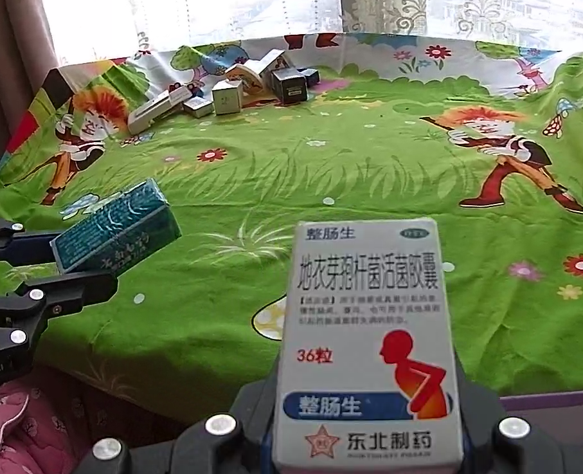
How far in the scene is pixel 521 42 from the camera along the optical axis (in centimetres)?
56.3

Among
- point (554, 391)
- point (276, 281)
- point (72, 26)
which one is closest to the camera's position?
point (554, 391)

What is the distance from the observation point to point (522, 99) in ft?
1.564

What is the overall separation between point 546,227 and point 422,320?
24.9cm

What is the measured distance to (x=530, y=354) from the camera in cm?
18.4

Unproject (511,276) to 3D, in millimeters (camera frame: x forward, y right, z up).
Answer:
(235, 146, -27)

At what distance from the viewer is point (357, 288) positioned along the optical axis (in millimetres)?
96

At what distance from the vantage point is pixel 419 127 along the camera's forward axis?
1.465ft

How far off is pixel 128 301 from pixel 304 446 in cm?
24.9

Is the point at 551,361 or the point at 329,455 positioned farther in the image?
the point at 551,361

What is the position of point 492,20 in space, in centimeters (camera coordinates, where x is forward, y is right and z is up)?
(56.1, 33.6, 39.2)

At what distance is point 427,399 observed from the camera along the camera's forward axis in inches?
2.95

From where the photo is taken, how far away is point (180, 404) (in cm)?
23.6

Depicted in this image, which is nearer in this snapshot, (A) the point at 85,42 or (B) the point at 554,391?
(B) the point at 554,391

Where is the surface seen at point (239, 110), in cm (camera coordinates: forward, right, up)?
(58.1, -8.4, 19.1)

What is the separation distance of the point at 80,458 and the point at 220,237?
24.0 cm

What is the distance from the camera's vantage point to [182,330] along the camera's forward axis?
0.253 m

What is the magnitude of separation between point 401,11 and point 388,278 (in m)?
0.688

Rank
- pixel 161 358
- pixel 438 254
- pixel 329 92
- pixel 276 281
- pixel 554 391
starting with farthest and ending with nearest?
pixel 329 92 > pixel 276 281 > pixel 161 358 > pixel 554 391 > pixel 438 254

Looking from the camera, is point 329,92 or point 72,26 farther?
point 72,26

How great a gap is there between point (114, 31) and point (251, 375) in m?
0.885

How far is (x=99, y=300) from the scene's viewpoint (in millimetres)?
185

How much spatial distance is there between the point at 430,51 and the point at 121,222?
617 mm
